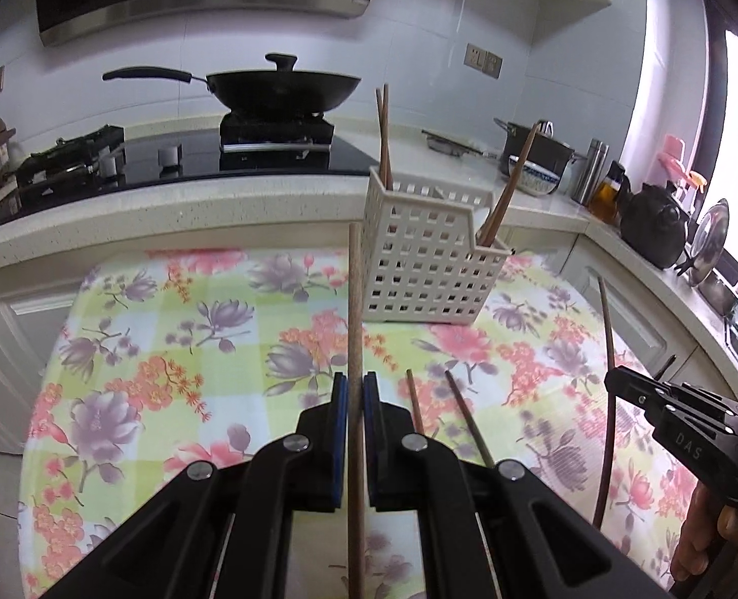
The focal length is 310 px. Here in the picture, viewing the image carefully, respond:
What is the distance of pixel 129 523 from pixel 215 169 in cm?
44.4

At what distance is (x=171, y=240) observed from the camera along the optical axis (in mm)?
341

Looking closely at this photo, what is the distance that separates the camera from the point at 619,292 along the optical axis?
60.6 centimetres

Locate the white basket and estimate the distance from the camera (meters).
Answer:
(428, 272), 0.306 meters

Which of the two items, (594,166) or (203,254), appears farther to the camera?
(594,166)

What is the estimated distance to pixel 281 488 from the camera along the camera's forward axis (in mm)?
60

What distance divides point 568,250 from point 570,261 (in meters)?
0.04

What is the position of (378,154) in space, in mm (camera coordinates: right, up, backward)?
(22, 305, -609)

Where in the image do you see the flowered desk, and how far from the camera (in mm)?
[119, 358], 230 mm

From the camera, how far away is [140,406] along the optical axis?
0.663ft

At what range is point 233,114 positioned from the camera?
466mm

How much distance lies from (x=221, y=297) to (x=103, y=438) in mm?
205

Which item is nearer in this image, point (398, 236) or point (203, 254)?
point (398, 236)

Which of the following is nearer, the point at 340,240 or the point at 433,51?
the point at 340,240

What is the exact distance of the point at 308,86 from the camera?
423 millimetres

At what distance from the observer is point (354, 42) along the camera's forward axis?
69.1 cm

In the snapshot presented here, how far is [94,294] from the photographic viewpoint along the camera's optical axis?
0.927 feet

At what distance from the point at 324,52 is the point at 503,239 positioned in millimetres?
717

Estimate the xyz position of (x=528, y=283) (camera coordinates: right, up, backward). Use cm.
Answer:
(27.4, 2.8, -48.9)
